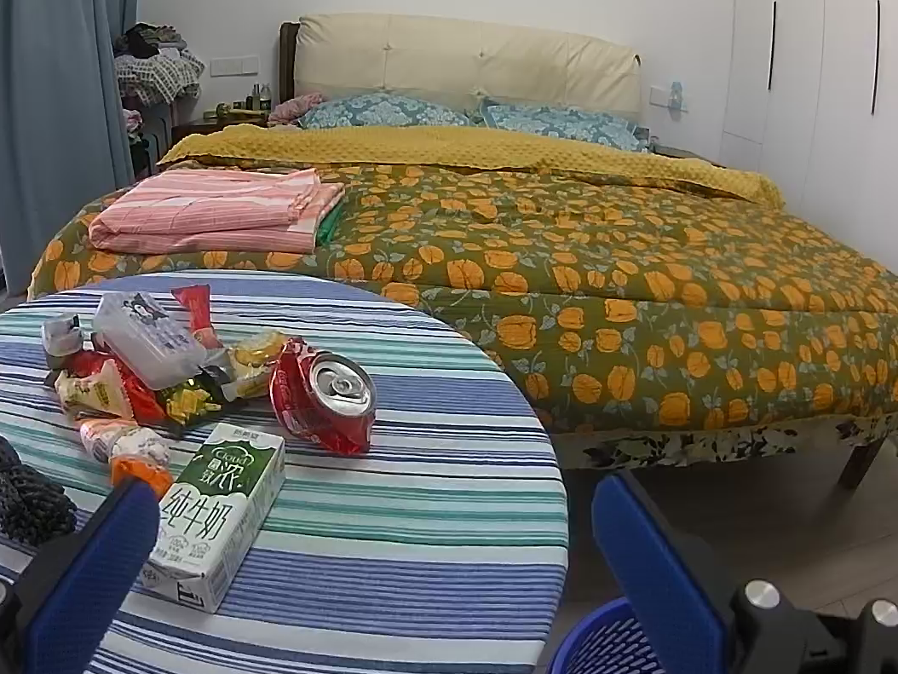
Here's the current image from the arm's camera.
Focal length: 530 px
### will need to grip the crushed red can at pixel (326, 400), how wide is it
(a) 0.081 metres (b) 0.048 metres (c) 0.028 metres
(a)

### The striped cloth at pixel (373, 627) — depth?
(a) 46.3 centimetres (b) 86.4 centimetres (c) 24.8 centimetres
(c)

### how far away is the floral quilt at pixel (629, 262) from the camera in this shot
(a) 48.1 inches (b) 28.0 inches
(b)

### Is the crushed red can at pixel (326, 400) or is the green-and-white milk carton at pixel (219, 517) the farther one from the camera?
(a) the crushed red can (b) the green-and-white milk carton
(a)

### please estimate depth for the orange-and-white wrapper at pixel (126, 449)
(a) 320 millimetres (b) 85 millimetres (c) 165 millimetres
(a)

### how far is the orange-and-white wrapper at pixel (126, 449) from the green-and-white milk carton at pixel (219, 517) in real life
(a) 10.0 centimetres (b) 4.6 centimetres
(a)

